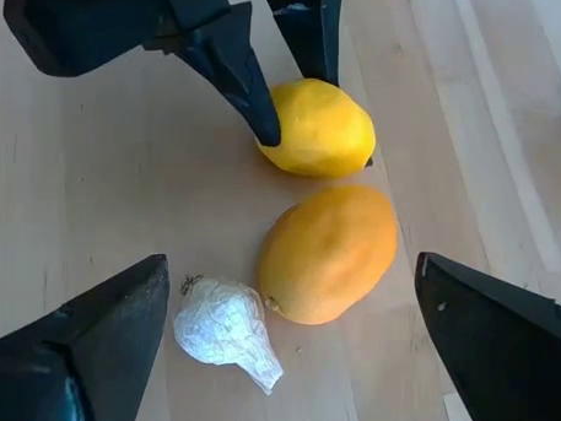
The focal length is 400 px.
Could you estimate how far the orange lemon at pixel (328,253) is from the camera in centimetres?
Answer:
17 cm
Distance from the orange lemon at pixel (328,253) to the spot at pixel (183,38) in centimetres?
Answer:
10 cm
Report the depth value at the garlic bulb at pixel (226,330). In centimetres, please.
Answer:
17 cm
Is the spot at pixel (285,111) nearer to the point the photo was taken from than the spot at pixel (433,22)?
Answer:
yes
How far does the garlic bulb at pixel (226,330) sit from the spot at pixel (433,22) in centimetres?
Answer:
25 cm
